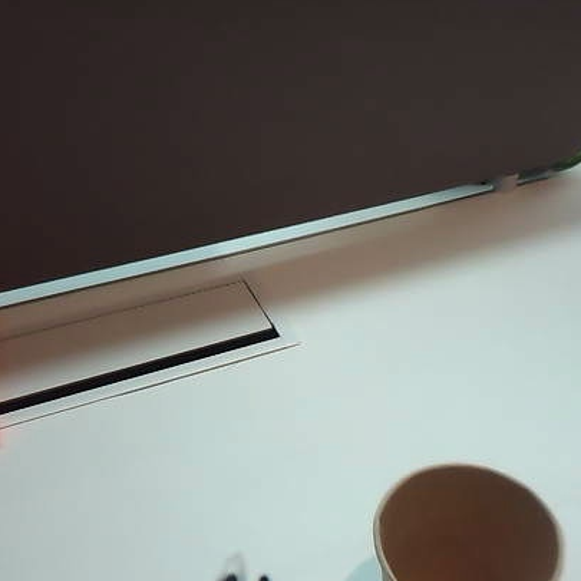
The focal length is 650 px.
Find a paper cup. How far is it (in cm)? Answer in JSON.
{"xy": [469, 544], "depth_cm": 31.2}
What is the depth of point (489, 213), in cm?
66.9
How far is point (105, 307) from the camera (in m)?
0.561
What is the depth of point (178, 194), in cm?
54.9
